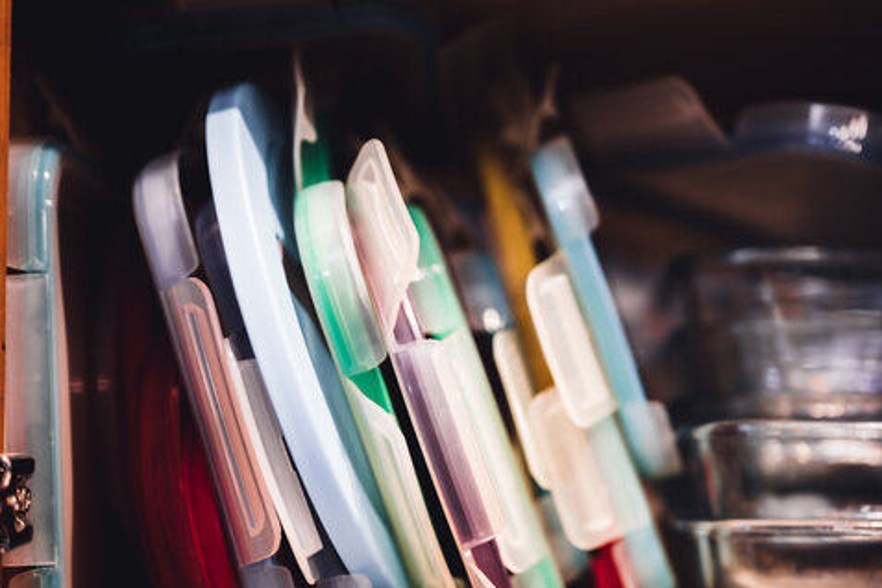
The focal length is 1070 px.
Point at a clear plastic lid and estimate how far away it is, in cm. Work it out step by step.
Pixel: (600, 307)
Edge pixels: (544, 145), (655, 474)
Size in pixels = sqrt((655 - 544)^2 + (474 - 145)^2) = 347 px
Actual size ≈ 12.5 cm
Distance from the camera = focal length * actual size / size in pixels = 1070 * 12.5 / 347 = 38.5 cm
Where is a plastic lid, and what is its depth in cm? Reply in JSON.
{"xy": [283, 333], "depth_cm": 32.3}
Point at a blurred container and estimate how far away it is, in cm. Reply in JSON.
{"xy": [831, 132], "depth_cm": 40.8}
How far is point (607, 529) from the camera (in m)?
0.374
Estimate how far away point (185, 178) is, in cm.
34.6
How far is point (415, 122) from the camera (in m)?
0.490
